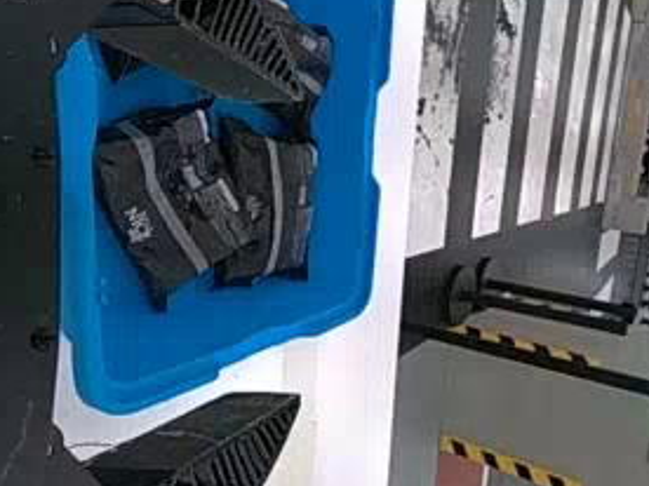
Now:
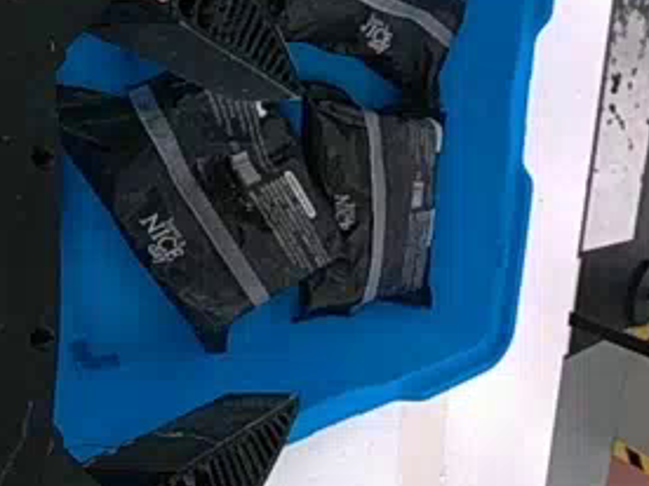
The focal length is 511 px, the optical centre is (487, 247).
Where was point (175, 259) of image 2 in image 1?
[145, 239]
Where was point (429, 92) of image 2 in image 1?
[304, 126]
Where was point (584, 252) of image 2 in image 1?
[407, 258]
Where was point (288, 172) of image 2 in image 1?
[220, 179]
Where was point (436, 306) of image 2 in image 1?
[312, 278]
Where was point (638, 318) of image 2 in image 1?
[453, 318]
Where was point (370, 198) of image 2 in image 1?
[272, 198]
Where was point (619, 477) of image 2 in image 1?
[448, 469]
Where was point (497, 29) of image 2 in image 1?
[352, 85]
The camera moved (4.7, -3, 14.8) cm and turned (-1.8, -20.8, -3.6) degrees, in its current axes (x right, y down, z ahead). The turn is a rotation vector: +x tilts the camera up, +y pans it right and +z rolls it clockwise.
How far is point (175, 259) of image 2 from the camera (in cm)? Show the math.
Match in image 1: (145, 239)
Lens distortion: small
Corrected for the turn = (145, 239) rotated by (1.8, 20.8, 3.6) degrees = (370, 212)
Shift in x = 370 - 175 = 195 px
Pixels from centre = 370 - 487 = -117 px
Depth = (focal length · move right - pixels from centre · move ahead) / shift = (511 · 4.7 - (-117) · 14.8) / 195 = (2401.7 - (-1731.6)) / 195 = 4133.3 / 195 = 21.2 cm
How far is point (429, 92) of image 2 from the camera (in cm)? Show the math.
Match in image 1: (304, 126)
Lens distortion: small
Corrected for the turn = (304, 126) rotated by (1.8, 20.8, 3.6) degrees = (504, 111)
Shift in x = 504 - 429 = 75 px
Pixels from centre = 504 - 487 = 17 px
Depth = (focal length · move right - pixels from centre · move ahead) / shift = (511 · 4.7 - 17 · 14.8) / 75 = (2401.7 - 251.6) / 75 = 2150.1 / 75 = 28.7 cm
